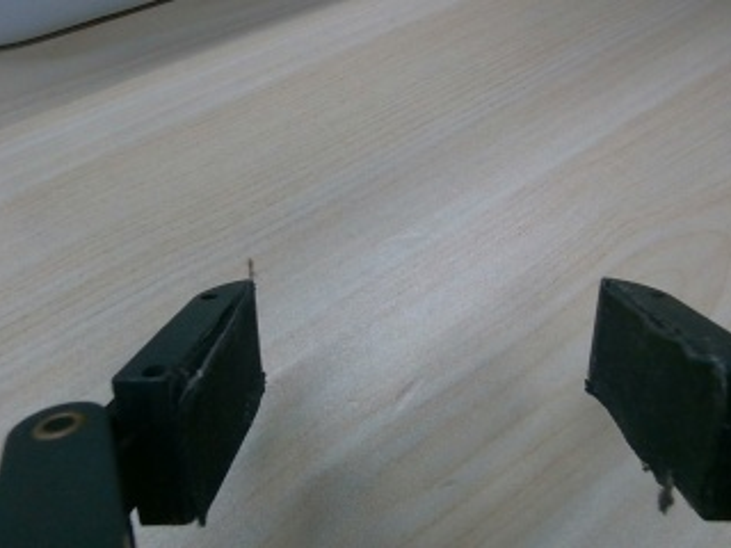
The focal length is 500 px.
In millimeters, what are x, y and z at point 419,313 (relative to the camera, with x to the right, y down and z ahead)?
(14, 10, 129)

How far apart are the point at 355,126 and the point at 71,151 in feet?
0.280

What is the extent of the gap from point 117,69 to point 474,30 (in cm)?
12.7

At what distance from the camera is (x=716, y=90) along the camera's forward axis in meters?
0.175

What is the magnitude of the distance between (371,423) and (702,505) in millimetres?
67

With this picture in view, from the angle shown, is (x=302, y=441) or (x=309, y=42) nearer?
(x=302, y=441)

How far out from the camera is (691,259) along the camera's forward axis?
139 millimetres

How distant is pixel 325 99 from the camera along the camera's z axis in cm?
16.5

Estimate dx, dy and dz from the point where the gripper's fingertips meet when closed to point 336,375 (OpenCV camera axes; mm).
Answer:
(-22, 17, 7)

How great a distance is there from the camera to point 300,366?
0.398 ft

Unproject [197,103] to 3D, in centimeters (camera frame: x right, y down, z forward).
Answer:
(-5.4, -5.5, 16.2)

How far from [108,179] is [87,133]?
0.020 meters

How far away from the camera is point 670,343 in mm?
71

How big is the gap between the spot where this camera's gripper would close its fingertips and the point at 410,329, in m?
0.016

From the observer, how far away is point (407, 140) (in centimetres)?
15.8

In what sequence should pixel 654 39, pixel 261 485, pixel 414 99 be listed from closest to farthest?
pixel 261 485
pixel 414 99
pixel 654 39

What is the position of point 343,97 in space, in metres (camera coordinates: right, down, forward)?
(-0.007, -0.059, 0.166)

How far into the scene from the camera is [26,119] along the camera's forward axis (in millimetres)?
157

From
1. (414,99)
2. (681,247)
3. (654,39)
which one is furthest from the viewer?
(654,39)

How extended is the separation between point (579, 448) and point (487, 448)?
0.071 ft

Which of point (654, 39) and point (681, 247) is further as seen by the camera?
point (654, 39)

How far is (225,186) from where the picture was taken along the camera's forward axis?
0.147 meters

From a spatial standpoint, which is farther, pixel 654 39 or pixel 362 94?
pixel 654 39

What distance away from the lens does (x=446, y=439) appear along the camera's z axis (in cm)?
11.4

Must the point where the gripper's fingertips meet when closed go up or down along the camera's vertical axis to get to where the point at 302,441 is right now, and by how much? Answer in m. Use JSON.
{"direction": "down", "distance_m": 0.030}

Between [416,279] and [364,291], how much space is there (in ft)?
0.048

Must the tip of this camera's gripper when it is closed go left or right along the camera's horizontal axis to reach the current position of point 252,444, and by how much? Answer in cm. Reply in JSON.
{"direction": "left", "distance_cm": 4.0}
